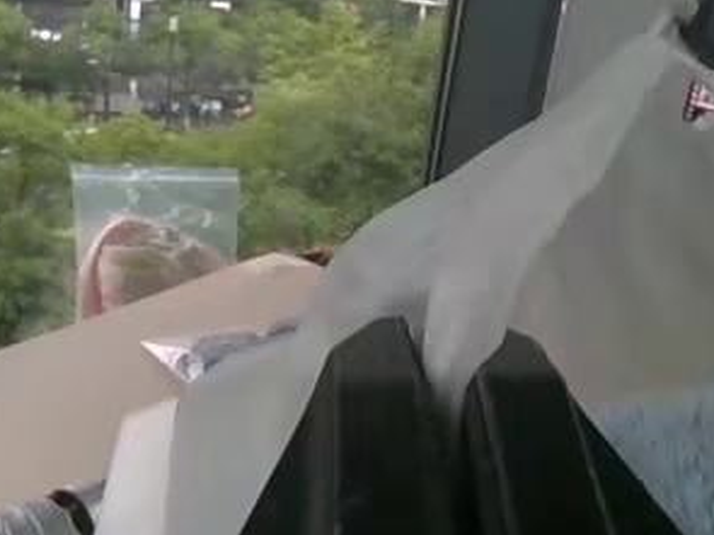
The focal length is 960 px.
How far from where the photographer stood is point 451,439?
0.076 metres

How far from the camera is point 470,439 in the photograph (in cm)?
7.2

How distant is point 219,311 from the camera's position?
0.746m

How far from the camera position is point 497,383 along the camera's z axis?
75 mm

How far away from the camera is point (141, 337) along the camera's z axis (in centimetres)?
69.6

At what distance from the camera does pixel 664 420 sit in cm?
8.8
